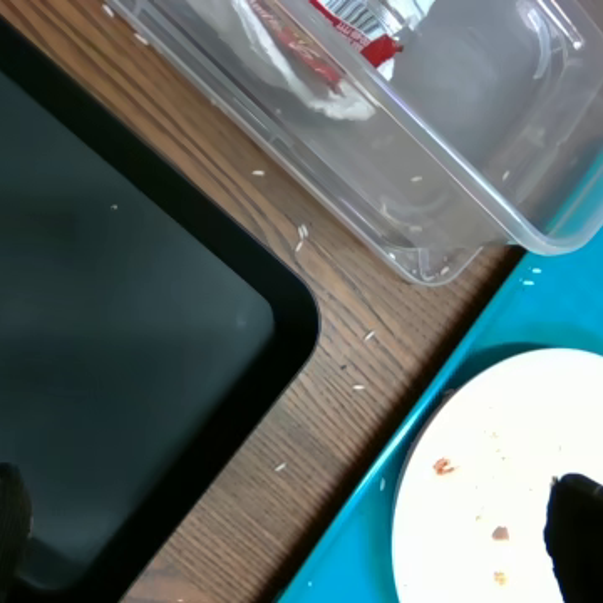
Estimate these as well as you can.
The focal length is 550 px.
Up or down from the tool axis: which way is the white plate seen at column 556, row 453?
down
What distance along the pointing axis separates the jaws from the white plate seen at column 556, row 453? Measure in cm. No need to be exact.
16 centimeters
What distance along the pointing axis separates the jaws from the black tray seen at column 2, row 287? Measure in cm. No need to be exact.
14 centimeters
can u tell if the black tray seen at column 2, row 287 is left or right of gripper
left
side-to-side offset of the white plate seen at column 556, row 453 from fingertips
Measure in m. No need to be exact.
right 0.15 meters
